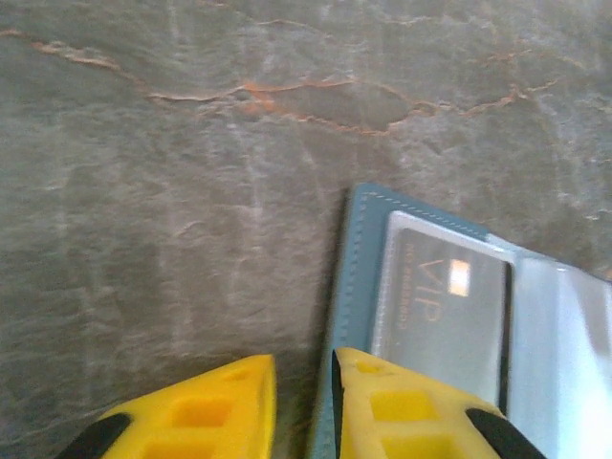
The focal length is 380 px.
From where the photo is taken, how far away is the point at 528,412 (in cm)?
12.7

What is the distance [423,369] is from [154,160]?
93 millimetres

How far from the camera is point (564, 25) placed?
0.193 metres

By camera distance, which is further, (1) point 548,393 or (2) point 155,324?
(1) point 548,393

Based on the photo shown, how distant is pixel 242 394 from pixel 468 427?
0.038m

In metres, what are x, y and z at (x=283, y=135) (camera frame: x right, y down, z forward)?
(-0.005, -0.027, 0.105)

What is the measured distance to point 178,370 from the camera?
0.085m

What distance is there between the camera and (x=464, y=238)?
0.128 m

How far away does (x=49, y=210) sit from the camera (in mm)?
76

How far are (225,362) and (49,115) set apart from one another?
2.64 inches

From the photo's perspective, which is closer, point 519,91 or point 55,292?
point 55,292

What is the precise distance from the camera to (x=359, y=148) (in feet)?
0.385

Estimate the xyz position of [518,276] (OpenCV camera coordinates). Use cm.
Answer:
(8.0, 1.7, 13.7)

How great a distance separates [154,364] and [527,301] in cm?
12.7

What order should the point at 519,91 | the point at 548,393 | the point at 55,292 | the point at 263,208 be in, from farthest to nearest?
the point at 519,91
the point at 548,393
the point at 263,208
the point at 55,292

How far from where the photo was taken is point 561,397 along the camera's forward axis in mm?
136

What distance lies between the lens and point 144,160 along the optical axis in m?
0.087

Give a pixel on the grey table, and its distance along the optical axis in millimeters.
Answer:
(144, 191), 86 millimeters
